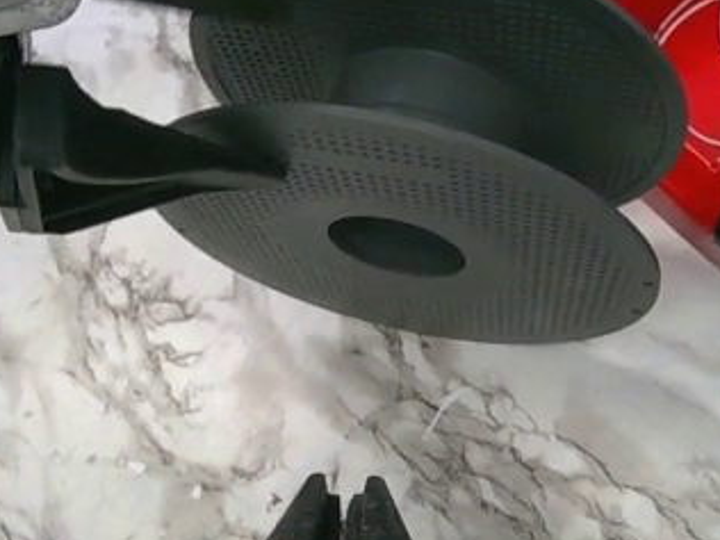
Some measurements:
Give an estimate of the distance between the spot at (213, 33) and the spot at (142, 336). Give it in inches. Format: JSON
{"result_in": 9.0}

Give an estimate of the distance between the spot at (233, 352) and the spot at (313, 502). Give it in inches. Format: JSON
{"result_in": 14.2}

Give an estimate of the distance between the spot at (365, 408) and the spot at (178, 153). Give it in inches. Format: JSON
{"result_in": 8.4}

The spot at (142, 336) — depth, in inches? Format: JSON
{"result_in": 20.1}

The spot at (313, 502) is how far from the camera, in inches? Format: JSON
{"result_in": 5.0}

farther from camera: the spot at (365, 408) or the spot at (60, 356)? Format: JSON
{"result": "spot at (60, 356)"}

